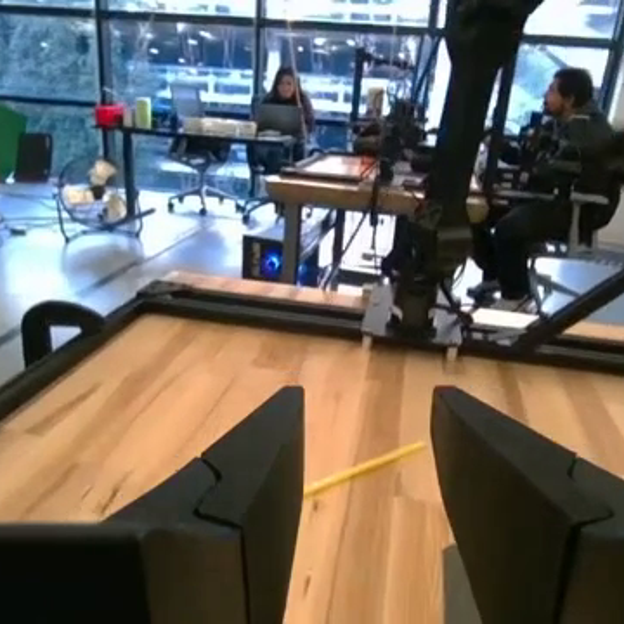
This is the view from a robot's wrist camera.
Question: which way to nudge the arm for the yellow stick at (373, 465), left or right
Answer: right

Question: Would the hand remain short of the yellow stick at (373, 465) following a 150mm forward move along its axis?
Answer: yes

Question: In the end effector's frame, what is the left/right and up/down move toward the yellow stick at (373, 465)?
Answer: right by 35mm, then down by 234mm

